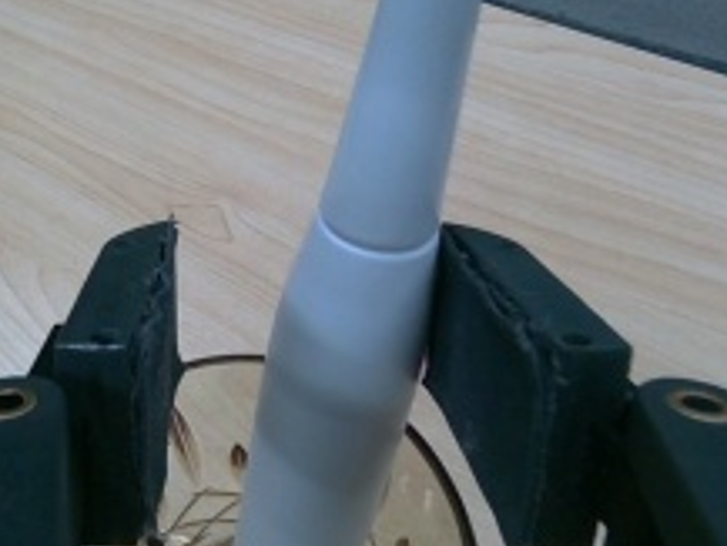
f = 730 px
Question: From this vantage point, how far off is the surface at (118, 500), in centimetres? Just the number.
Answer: 7.3

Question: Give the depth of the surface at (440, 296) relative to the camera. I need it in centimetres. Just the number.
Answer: 9.9

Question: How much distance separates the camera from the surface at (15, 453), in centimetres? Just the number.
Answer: 5.9

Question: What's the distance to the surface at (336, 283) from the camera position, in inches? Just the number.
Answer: 3.6

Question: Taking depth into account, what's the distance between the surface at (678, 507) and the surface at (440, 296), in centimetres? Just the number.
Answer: 4.0

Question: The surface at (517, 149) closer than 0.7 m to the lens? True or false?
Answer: True

